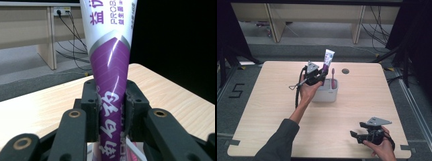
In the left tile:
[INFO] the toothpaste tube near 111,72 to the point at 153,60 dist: 96.4 cm
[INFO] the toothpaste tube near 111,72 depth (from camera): 8.2 cm
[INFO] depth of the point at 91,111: 7.3 cm
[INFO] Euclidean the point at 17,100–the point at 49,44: 132.8 cm
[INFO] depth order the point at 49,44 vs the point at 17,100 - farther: The point at 49,44
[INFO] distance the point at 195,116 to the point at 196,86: 54.2 cm
